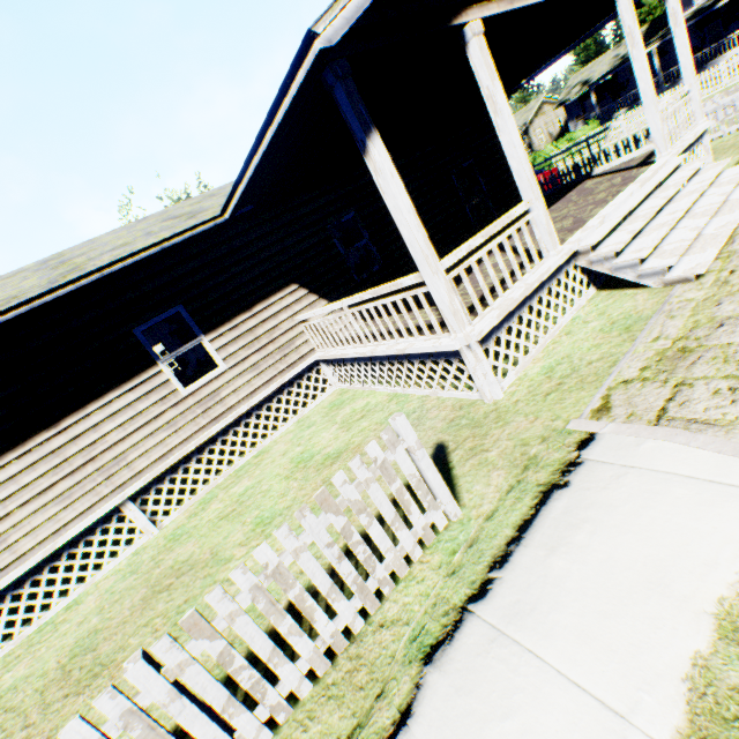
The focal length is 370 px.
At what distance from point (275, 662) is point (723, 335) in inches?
211

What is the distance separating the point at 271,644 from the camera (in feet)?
9.08

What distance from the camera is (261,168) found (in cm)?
529

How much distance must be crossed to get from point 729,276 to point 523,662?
5549 mm

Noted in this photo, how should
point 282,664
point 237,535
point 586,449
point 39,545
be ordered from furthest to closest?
point 39,545 → point 237,535 → point 586,449 → point 282,664

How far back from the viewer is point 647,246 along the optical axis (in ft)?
18.7

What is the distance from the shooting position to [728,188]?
6.59 metres

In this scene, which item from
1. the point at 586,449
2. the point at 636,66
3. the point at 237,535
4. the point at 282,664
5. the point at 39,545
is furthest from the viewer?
the point at 636,66

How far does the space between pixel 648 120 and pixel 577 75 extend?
47.2 metres

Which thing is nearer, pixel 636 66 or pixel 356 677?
pixel 356 677

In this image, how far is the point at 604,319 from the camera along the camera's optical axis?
18.6ft

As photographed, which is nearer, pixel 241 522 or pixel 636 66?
pixel 241 522

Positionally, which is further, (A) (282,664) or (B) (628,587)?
(A) (282,664)

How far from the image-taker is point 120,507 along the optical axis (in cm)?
706

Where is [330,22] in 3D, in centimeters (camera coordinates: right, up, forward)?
(-34, 305, 325)

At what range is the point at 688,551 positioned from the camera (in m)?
2.40

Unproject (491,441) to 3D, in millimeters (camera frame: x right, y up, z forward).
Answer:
(1495, -886, 4535)

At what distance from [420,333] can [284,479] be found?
3519 millimetres

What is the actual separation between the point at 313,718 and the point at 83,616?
5.47m

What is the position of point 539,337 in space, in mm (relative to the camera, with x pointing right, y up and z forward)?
(2694, 502, 5844)

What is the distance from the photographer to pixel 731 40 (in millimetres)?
30422

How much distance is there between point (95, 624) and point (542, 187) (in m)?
18.9

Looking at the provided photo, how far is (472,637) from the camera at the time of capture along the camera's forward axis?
2611 millimetres
